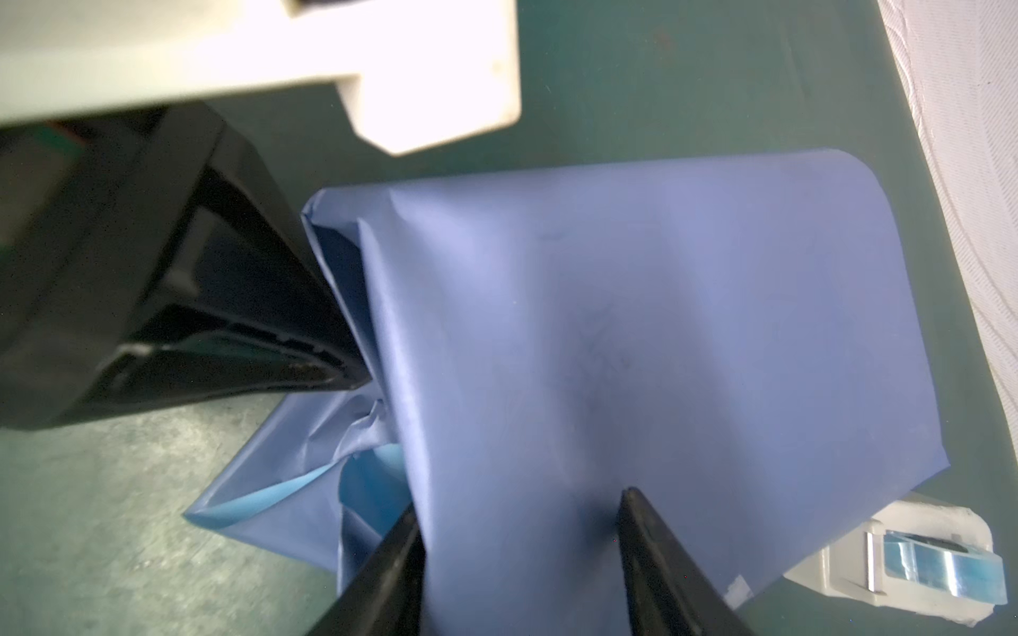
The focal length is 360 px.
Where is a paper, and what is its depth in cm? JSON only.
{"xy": [634, 303], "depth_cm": 10.8}
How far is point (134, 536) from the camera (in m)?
0.12
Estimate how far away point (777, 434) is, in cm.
12.4
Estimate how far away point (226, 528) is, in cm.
12.1
